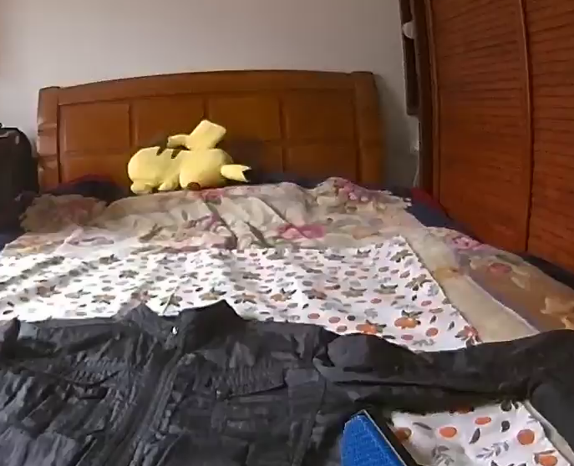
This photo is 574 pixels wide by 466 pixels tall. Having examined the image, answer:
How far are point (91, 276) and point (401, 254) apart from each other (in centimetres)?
69.5

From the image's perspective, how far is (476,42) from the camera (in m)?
1.416

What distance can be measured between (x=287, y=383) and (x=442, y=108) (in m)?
1.417

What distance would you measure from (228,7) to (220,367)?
6.151ft

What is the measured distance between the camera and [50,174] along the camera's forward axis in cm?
203.9

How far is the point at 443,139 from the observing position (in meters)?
1.770

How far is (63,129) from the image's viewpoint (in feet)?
6.724

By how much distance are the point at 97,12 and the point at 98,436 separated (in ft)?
6.836

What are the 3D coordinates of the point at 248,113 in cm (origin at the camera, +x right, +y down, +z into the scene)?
(-14.7, -50.0, 212.9)

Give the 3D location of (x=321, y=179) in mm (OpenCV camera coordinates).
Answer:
(140, -208, 2029)

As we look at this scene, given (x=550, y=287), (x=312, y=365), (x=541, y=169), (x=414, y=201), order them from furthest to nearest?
1. (x=414, y=201)
2. (x=541, y=169)
3. (x=550, y=287)
4. (x=312, y=365)

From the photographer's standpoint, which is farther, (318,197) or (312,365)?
(318,197)

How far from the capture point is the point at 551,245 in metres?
1.098

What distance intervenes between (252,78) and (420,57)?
2.403ft

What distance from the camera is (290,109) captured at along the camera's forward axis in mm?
2153

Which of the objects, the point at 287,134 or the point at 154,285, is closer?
the point at 154,285

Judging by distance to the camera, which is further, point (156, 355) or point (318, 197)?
point (318, 197)

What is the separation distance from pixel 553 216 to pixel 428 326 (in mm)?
532

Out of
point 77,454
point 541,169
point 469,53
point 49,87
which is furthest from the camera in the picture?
point 49,87

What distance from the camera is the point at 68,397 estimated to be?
1.844 ft

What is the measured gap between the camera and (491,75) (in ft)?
4.414

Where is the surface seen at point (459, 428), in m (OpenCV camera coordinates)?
(0.209, 0.211, 0.534)

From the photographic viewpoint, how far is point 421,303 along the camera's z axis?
34.94 inches
